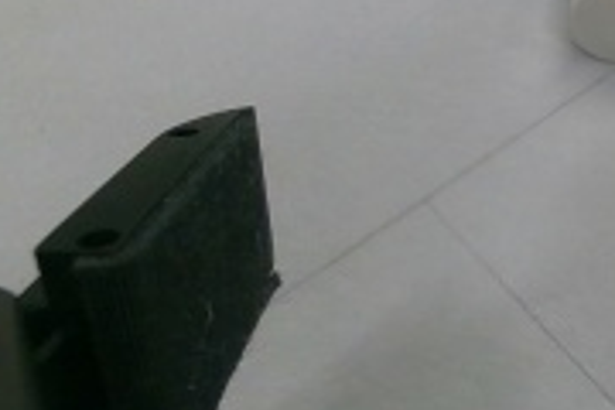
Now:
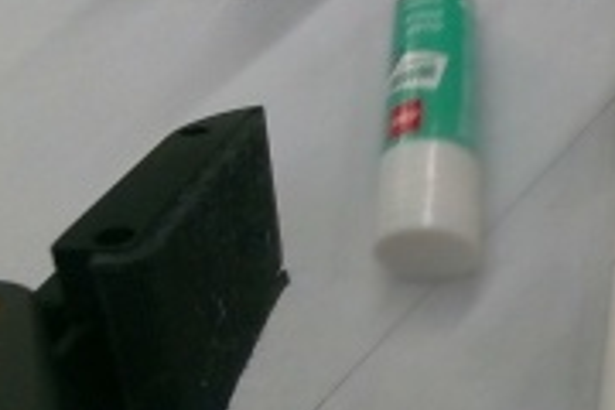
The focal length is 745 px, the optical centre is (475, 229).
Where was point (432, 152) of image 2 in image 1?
out of view
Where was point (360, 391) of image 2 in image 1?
[532, 151]
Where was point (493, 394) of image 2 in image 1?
out of view
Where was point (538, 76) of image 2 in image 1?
out of view
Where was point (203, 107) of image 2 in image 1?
out of view
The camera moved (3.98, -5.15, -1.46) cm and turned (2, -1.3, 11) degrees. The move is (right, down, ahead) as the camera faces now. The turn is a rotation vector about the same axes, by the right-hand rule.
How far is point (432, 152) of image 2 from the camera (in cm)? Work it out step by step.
Match in image 1: out of view, so can't triangulate
Depth by eye ≈ 17.9 cm
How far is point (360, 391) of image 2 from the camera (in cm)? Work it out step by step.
Match in image 1: (532, 151)
Lens distortion: small
Corrected for the turn = (532, 151) rotated by (-2, 1.3, -11) degrees = (535, 166)
Disparity in y = 166 - 391 = -225 px
Pixels from centre = 166 - 229 = -63 px
Depth = (focal length · move down - pixels from centre · move ahead) / disparity = (745 · (-5.15) - (-63) · (-1.46)) / (-225) = (-3836.75 - 91.98) / (-225) = -3928.73 / (-225) = 17.5 cm
